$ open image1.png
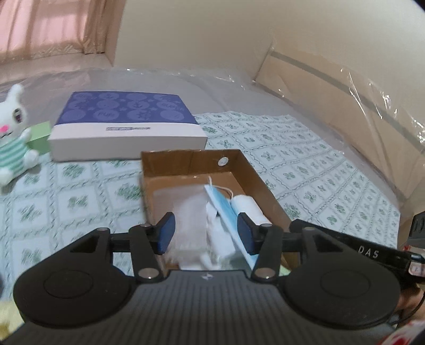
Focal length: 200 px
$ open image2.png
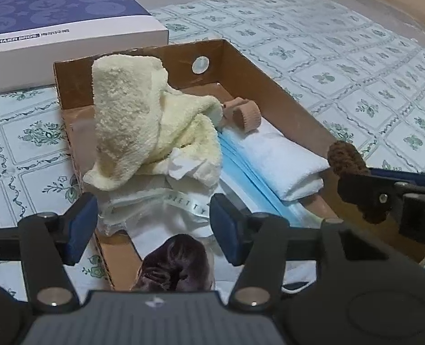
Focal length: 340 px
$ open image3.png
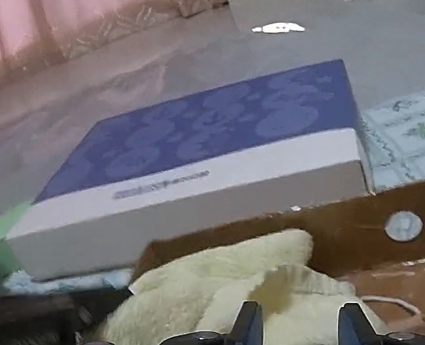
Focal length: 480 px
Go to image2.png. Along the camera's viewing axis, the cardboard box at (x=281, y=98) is 337 millimeters out.
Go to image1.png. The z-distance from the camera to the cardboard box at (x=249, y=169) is 397 millimeters.
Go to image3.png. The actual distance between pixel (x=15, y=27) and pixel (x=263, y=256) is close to 2005 millimeters.
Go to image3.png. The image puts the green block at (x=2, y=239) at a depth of 499 millimeters.
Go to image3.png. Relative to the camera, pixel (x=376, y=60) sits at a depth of 696 millimeters.
